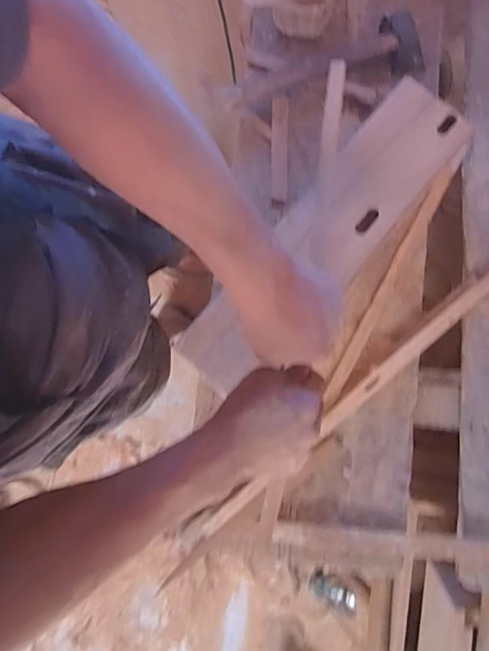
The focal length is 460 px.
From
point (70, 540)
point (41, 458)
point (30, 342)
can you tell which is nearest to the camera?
point (30, 342)

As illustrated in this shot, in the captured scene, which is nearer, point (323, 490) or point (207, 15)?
point (323, 490)

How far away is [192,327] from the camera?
566 mm

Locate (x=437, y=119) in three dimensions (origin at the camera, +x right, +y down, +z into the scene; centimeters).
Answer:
(25.0, -26.5, 51.9)

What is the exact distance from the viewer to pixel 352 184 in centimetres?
52.9

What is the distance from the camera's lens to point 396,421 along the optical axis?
0.643 m

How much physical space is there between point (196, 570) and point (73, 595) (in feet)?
3.529

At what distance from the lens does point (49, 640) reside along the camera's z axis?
4.716 feet

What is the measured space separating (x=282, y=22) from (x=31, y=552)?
0.700m

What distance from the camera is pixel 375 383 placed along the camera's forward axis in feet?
2.067

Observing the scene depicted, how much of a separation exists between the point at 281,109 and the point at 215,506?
56.3 cm

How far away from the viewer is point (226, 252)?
35.8 cm

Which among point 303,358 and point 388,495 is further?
point 388,495

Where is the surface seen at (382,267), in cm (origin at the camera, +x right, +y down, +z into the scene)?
(20.4, -8.7, 63.6)

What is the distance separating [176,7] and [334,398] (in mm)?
1587

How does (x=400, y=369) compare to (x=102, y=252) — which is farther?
(x=400, y=369)

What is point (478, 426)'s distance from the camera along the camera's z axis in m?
0.622

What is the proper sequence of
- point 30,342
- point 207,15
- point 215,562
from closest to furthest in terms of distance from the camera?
1. point 30,342
2. point 215,562
3. point 207,15

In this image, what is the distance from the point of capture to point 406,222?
2.062 feet

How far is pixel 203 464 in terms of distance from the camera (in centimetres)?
41.5

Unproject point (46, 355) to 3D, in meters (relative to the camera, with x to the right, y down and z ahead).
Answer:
(-0.133, 0.015, 0.351)

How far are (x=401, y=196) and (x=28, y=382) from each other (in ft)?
1.404

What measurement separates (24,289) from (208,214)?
0.427 ft
